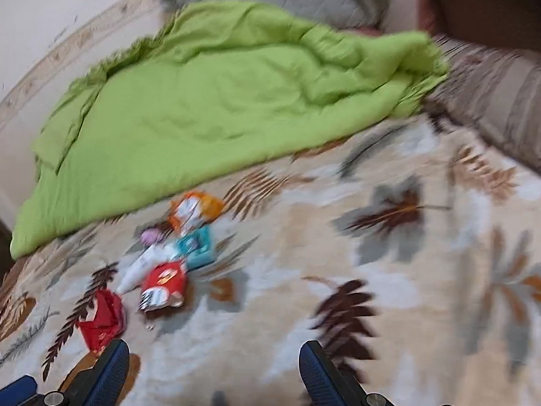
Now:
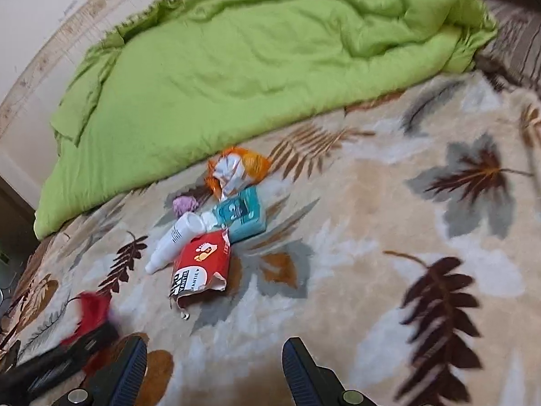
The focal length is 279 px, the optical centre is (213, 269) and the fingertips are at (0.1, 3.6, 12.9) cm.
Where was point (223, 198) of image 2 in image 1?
[182, 234]
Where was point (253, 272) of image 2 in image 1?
[203, 293]
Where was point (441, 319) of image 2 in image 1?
[343, 325]
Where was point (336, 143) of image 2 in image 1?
[278, 189]
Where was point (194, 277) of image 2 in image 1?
[158, 295]
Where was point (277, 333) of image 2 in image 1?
[219, 337]
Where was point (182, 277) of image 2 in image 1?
[148, 296]
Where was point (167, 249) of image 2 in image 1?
[136, 274]
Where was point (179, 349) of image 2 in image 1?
[145, 352]
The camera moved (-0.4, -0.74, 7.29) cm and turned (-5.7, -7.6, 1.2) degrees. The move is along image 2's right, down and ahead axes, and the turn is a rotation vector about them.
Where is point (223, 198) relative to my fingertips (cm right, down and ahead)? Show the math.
Same point in image 1: (182, 234)
Lens distortion: small
Corrected for the turn = (182, 234) rotated by (5.7, 7.6, -1.2) degrees = (218, 206)
Parallax in y = 206 − 198 = 8 px, too small to triangulate
Depth by eye ≈ 31.7 cm
Right of the camera ≈ 1.1 cm
Down from the camera ≈ -8.4 cm
From the fingertips = (right, down, depth) − fingertips = (1.1, -8.4, 31.7) − (0.1, 3.6, 12.9) = (1.0, -12.0, 18.8) cm
Between the fingers? no
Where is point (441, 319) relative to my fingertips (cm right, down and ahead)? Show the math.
Same point in image 1: (343, 325)
Lens distortion: too large to triangulate
Depth by eye ≈ 12.8 cm
Right of the camera ≈ 14.1 cm
Down from the camera ≈ 3.1 cm
From the fingertips = (right, down, depth) − fingertips = (14.1, 3.1, 12.8) − (0.1, 3.6, 12.9) = (14.0, -0.5, -0.1) cm
Between the fingers? no
